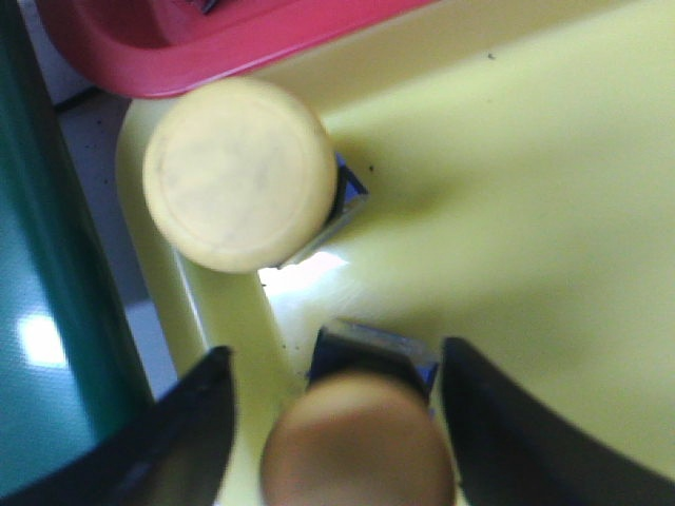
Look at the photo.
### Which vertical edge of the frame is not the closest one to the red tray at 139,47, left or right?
right

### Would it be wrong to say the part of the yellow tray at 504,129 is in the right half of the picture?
no

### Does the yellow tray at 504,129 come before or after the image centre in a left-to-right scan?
after

